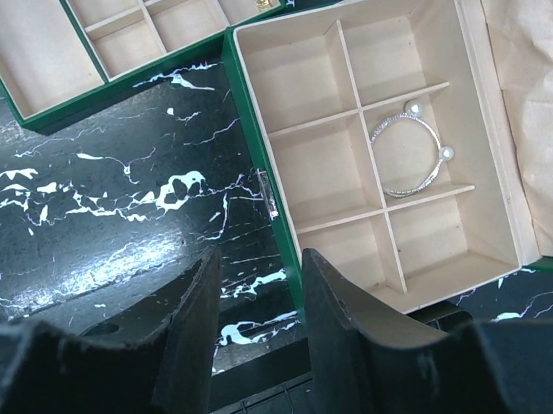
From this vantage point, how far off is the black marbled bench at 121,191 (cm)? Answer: It's roughly 30.4 centimetres from the lens.
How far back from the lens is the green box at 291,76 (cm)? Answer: Looks like 31.9 centimetres.
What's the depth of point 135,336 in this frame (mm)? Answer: About 68 millimetres.
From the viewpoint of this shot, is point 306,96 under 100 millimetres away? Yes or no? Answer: No.
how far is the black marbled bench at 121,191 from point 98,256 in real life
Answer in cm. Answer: Roughly 5.4 centimetres.
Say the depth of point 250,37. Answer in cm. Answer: Around 27.5 centimetres.
